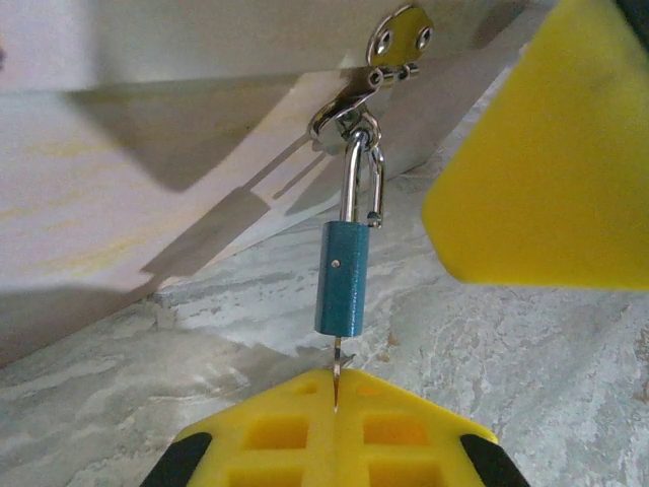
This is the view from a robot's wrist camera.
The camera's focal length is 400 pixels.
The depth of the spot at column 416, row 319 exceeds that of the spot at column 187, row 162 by 74 mm.
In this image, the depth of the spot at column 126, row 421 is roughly 88 mm.
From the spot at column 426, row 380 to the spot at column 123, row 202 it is 104 mm.
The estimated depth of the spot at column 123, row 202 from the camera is 66 mm.
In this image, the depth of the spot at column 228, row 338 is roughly 109 mm.
